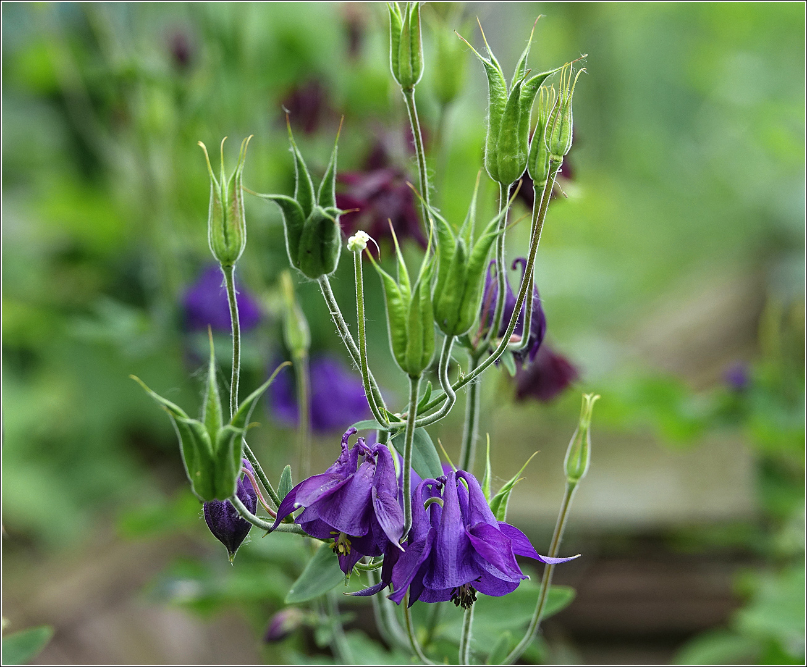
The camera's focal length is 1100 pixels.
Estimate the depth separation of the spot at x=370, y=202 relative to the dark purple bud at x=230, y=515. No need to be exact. 10 cm
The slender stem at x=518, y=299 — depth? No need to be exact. 21 cm
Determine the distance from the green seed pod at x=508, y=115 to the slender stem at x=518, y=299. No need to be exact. 3 cm
